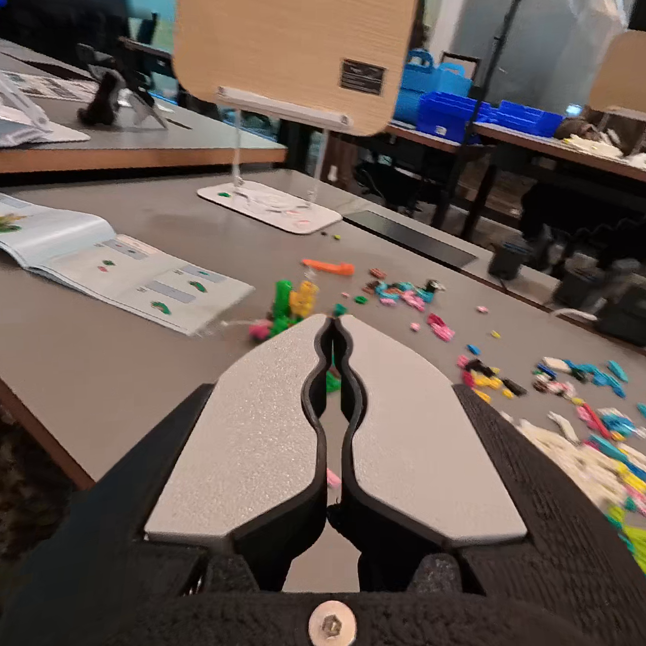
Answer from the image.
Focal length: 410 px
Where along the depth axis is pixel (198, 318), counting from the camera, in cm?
About 41.5 cm.
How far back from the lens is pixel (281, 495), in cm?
About 6.9 cm.
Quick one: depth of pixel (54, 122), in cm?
About 76.3 cm.
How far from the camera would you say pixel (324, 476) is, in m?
About 0.076 m.
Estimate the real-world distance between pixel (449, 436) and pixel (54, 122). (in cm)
About 92.7 cm.
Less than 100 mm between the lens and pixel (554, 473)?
Yep.
